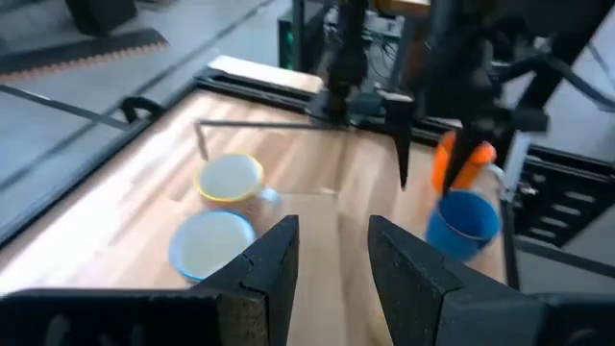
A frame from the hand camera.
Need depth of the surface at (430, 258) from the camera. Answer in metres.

about 0.074 metres

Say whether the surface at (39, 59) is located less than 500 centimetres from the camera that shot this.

yes

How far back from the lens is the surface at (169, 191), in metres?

about 0.562 metres

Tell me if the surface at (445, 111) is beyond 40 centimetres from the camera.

no

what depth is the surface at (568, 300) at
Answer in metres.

about 0.036 metres

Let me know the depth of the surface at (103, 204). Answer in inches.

about 21.1 inches

